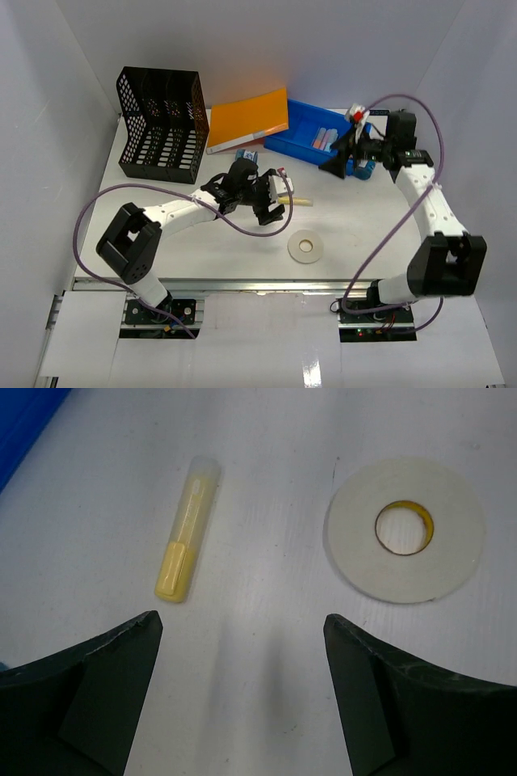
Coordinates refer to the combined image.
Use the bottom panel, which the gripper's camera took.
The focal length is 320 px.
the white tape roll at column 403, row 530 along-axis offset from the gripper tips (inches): 4.0
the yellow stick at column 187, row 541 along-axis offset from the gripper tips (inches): 3.8
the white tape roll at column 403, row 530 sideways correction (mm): 118 right
